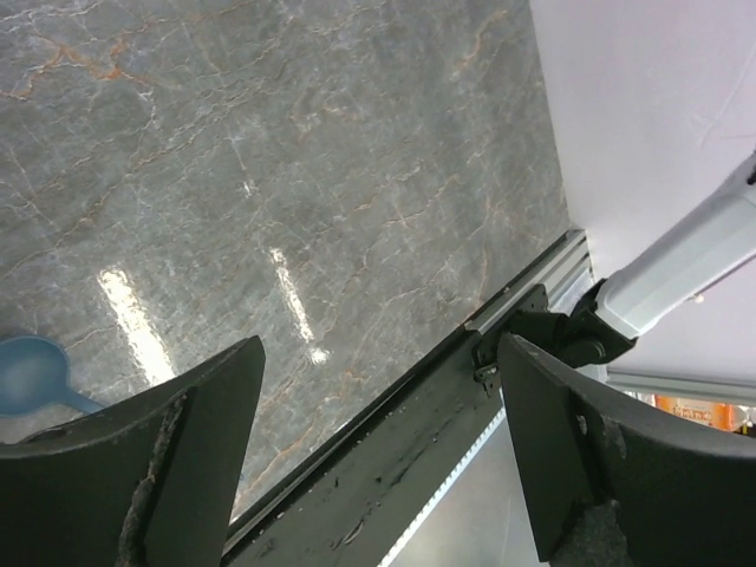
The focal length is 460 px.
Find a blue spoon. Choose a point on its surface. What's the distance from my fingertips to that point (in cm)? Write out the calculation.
Where the fingertips would meet: at (379, 343), depth ~ 14.9 cm
Blue spoon: at (32, 360), depth ~ 23.0 cm
Ahead = object depth - fingertip depth = 23.0 - 14.9 = 8.1 cm
Right of the fingertips ~ -17.5 cm
Down from the fingertips ~ 1.9 cm
Straight-line distance = sqrt(ahead**2 + right**2 + down**2) = sqrt(8.1**2 + (-17.5)**2 + 1.9**2) = 19.4 cm
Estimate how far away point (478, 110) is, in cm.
56.4
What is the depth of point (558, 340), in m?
0.541
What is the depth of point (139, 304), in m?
0.278
